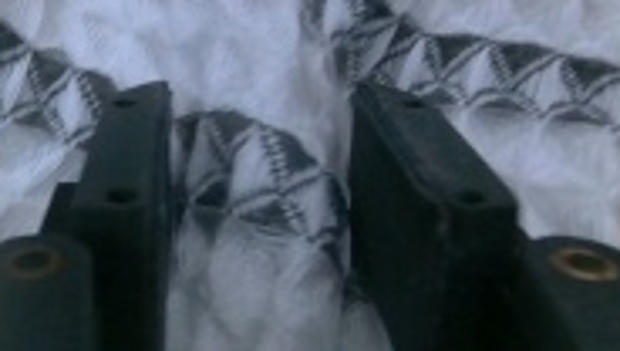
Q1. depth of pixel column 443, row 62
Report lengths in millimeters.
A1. 115

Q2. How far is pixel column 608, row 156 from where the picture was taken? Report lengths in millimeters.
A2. 109

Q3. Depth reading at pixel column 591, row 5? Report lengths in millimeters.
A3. 121

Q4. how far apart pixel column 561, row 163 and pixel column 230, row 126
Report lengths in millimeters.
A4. 46

